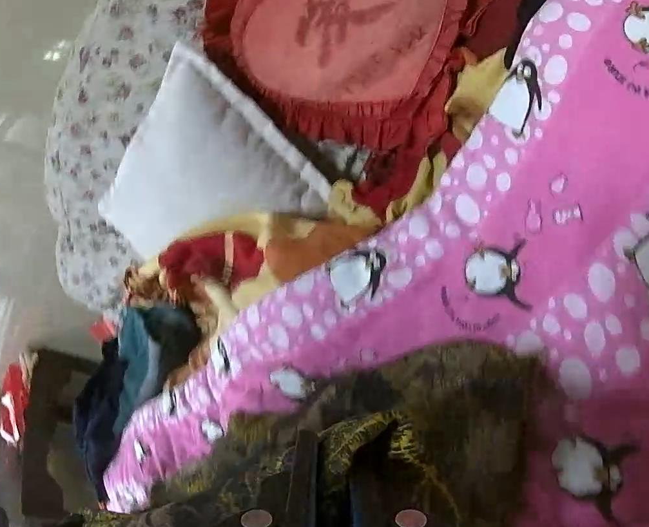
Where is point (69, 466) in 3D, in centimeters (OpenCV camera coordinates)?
(-142.0, 103.8, 163.1)

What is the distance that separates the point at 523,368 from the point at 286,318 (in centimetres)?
20.1

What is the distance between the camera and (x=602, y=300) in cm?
16.6

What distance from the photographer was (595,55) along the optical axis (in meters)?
0.152

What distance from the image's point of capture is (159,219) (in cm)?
62.0

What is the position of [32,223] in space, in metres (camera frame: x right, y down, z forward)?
(-1.028, -0.196, 1.130)

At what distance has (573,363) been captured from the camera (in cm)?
17.8

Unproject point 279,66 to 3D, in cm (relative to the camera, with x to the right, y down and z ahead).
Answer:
(-6.0, -27.6, 49.8)

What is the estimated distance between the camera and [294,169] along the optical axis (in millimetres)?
568

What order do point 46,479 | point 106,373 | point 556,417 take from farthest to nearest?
point 46,479 → point 106,373 → point 556,417

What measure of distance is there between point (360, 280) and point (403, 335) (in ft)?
0.182

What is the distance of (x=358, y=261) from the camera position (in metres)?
0.317

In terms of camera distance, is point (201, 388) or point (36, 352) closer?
point (201, 388)

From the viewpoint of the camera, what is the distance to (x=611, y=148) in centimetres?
15.7

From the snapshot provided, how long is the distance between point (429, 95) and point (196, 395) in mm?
454

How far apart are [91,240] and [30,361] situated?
1.306m

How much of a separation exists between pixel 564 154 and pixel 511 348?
0.395 feet

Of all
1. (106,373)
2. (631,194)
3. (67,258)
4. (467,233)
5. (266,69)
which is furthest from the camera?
(67,258)

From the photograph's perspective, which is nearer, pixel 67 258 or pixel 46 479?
pixel 67 258

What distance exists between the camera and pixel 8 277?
1259 millimetres

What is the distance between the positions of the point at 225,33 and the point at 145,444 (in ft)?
2.124

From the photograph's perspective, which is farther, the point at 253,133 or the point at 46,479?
the point at 46,479

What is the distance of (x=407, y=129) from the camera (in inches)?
17.95
